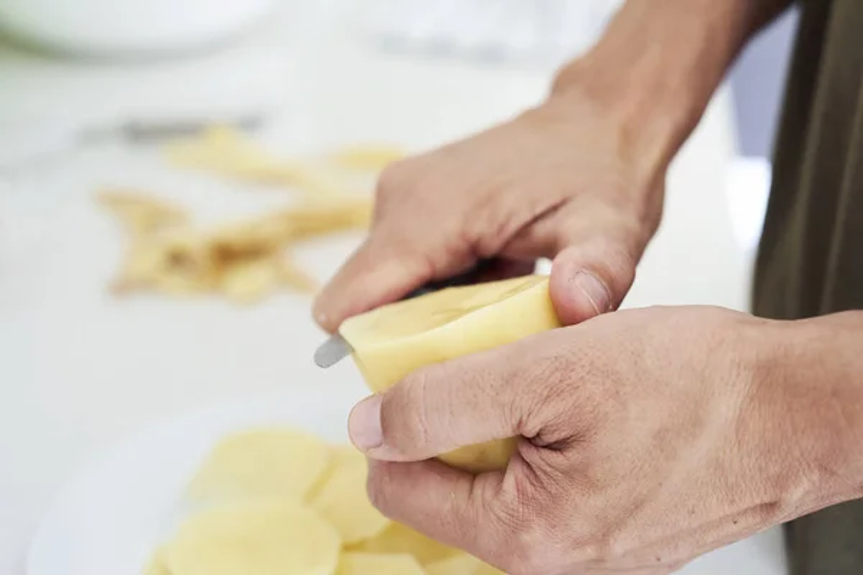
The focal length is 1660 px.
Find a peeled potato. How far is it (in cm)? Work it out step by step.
Location: (449, 339)
Edge pixels: (357, 365), (553, 311)
Span in the image = √((553 − 357)² + (365 − 311)²) = 203 px
Actual span ≈ 6.2 cm
Distance from the camera = focal length × actual span ÷ span in the image = 1660 × 6.2 ÷ 203 = 50.7 cm
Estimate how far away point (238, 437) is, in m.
0.589
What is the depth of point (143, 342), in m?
0.687
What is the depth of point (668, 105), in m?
0.610
